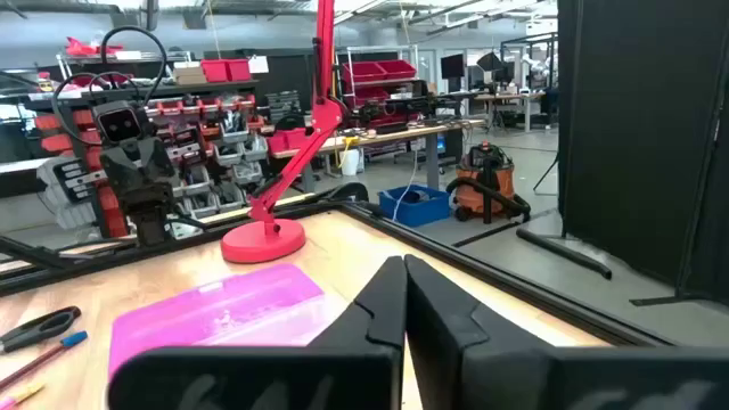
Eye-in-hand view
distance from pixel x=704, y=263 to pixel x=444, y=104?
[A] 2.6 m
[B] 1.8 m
A
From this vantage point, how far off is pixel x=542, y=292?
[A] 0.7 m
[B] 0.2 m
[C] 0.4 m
C
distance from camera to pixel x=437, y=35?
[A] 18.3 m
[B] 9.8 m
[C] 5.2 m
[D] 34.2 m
C
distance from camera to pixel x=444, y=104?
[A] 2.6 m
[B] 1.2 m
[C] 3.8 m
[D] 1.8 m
C
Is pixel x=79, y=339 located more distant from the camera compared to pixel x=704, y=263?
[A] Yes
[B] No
B
